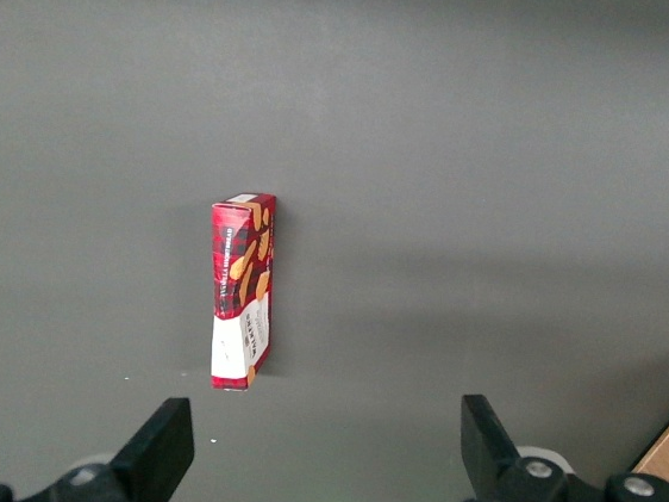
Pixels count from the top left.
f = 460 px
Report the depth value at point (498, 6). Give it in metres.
Approx. 0.468m.

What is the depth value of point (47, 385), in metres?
Approx. 0.613m.

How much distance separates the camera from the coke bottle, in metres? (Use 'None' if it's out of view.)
None

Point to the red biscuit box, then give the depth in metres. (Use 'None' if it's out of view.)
(243, 289), 0.507m

